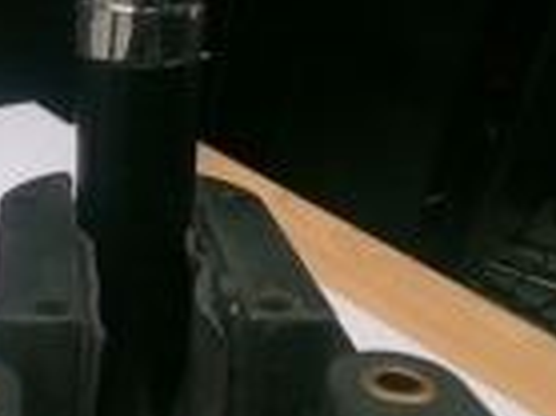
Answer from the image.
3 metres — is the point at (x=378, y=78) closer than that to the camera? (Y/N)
Y.
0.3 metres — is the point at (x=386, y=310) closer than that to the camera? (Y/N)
N.
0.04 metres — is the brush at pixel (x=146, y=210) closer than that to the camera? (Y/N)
N.
